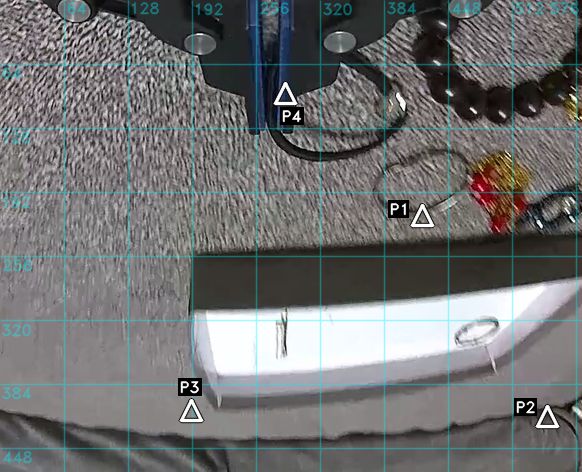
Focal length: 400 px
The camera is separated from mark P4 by 99 millimetres.
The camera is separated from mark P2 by 811 millimetres.
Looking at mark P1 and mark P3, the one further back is mark P3.
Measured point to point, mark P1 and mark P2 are 990 millimetres apart.
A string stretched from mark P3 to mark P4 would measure 467 millimetres.
